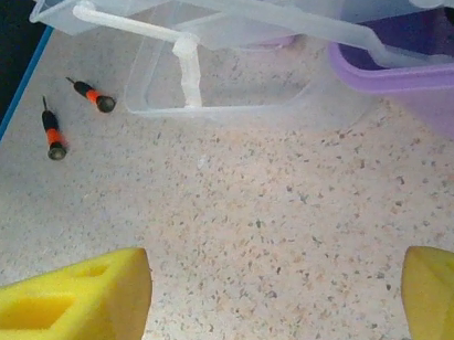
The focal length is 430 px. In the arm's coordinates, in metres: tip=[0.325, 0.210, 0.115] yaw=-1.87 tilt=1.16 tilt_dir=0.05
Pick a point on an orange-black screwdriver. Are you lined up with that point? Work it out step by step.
Orange-black screwdriver: at (104, 104)
Going straight down, the gripper lands at: (449, 318)
Offset right in the picture: about -0.277 m
Offset up in the picture: about 0.206 m
Picture right, in the arm's axes = (cos(yaw), sin(yaw)) = (cos(-1.87), sin(-1.87)) = (-0.295, -0.956)
Picture up, in the arm's axes = (-sin(yaw), cos(yaw)) = (0.956, -0.295)
Move = offset right * picture right + offset up * picture up = -0.277 * (-0.295, -0.956) + 0.206 * (0.956, -0.295) = (0.279, 0.204) m
Goal = tip + move = (0.325, 0.210) + (0.279, 0.204) = (0.604, 0.414) m
Distance to move = sqrt(0.279^2 + 0.204^2) = 0.346 m
Lined up (within 0.02 m)? 0.346 >= 0.02, so no
